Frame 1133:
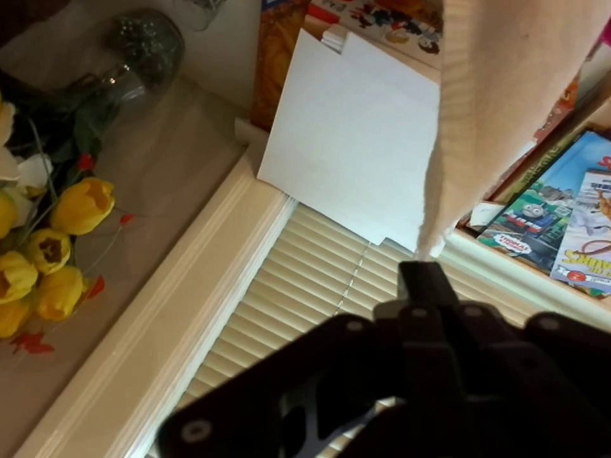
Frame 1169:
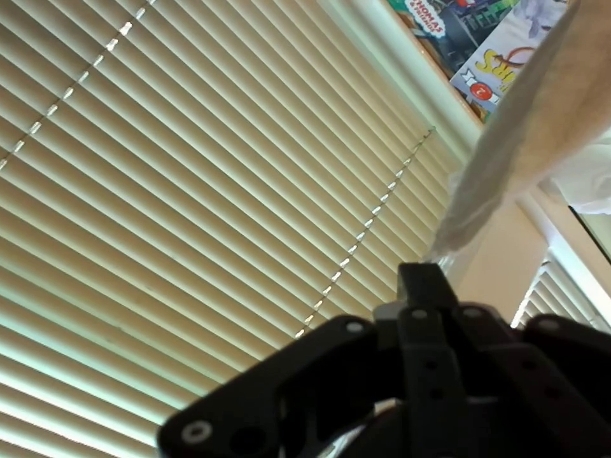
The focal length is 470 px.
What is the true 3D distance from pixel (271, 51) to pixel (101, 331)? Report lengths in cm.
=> 31.0 cm
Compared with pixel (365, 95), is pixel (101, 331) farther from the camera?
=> No
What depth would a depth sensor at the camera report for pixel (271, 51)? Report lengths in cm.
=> 47.3 cm
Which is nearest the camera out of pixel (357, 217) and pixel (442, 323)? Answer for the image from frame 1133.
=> Pixel (442, 323)
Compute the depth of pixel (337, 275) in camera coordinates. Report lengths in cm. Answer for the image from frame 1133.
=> 68.3 cm
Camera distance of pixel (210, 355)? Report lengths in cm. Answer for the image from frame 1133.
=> 60.7 cm
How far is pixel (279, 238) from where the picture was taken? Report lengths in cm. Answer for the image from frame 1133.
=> 69.5 cm
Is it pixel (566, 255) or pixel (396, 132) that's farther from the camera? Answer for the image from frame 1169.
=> Pixel (566, 255)
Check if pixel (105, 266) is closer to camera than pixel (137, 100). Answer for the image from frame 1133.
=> Yes
